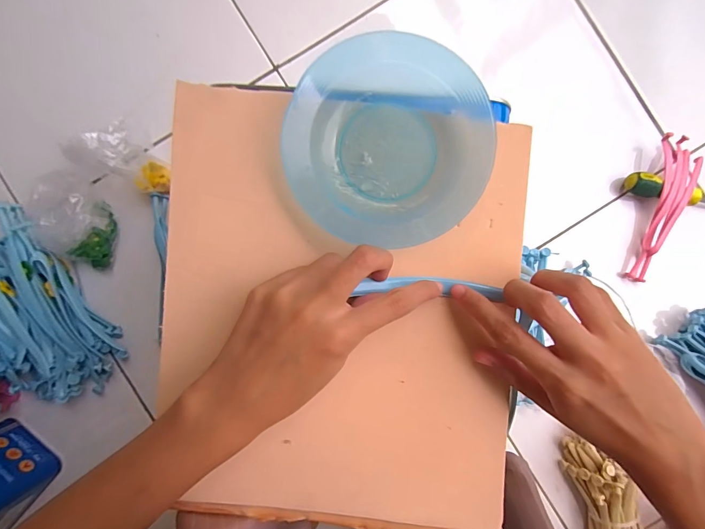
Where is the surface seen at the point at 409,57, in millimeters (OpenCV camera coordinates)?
(36, -131, 225)

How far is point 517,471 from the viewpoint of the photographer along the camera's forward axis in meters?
0.301

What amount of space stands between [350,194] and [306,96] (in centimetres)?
6.6

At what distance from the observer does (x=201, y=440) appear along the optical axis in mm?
199

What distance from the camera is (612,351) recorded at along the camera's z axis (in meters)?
0.186

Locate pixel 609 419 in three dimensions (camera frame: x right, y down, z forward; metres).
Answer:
(0.141, 0.085, 0.189)

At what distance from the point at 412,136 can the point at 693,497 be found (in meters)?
0.261

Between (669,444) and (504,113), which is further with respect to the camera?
(504,113)

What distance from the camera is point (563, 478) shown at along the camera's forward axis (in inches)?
18.35

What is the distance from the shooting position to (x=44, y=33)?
0.623m

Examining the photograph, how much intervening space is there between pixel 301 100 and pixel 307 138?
0.022 meters

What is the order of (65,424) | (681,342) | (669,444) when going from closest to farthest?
(669,444), (681,342), (65,424)

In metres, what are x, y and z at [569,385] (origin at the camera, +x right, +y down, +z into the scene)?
(0.118, 0.065, 0.189)

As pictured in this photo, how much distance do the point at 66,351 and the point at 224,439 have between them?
0.384 metres

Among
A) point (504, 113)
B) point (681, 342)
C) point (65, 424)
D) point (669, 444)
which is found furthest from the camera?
point (65, 424)

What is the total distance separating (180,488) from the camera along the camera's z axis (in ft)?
0.670

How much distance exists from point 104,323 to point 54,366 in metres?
0.068

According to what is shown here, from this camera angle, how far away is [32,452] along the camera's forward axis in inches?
18.86

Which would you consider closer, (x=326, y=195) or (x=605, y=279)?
(x=326, y=195)

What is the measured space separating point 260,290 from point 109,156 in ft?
1.052

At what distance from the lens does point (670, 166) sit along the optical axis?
43.6 cm

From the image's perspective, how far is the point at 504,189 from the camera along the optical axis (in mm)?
239

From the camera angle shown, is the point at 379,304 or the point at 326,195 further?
the point at 326,195
